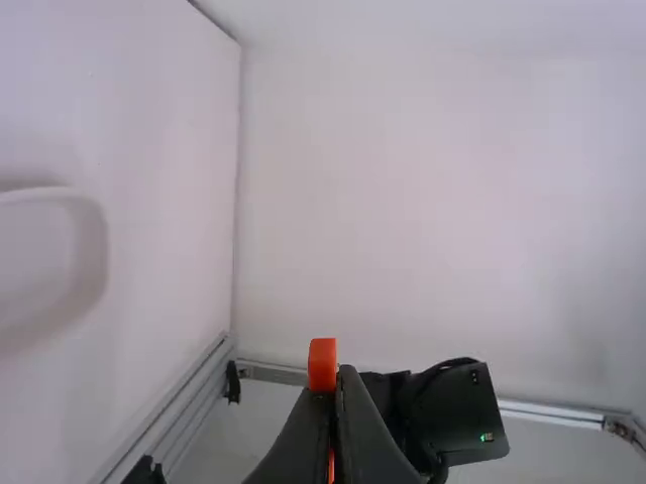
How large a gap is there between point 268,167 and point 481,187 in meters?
0.490

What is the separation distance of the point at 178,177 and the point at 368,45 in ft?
1.587

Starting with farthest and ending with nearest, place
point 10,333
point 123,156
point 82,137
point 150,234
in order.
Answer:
1. point 150,234
2. point 123,156
3. point 82,137
4. point 10,333

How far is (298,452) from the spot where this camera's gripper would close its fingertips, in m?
0.037

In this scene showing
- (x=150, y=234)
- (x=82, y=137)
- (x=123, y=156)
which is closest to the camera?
(x=82, y=137)

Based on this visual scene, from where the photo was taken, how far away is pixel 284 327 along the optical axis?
0.987 metres

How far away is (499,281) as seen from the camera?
910 millimetres

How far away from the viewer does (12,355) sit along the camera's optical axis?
13.86 inches

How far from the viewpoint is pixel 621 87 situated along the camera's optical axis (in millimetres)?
812

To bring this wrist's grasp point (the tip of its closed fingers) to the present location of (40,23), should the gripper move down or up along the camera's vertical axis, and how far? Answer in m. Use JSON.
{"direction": "up", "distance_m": 0.244}

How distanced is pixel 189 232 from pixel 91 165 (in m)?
0.280

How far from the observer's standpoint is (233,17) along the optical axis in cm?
72.9

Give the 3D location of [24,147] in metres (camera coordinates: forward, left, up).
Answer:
(0.365, 0.287, 0.092)

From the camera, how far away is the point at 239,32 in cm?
80.5

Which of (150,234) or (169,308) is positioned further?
(169,308)

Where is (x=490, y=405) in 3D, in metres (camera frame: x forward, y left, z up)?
(0.263, -0.106, -0.107)

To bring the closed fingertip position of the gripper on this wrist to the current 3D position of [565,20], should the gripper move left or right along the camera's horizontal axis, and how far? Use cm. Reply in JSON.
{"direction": "right", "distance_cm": 39.1}

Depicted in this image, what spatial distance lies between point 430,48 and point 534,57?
221mm

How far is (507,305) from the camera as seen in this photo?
91.7 cm

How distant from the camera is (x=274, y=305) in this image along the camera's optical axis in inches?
38.61

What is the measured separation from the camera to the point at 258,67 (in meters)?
0.892

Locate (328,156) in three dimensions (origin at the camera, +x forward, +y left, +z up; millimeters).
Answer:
(908, 7, 205)

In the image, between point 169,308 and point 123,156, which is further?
point 169,308

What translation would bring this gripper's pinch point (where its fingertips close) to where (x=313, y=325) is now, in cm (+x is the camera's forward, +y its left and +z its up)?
(88.3, 4.6, -16.2)

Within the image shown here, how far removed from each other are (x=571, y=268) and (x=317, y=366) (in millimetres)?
970

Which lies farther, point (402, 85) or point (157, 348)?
point (402, 85)

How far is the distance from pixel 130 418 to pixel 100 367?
0.134 m
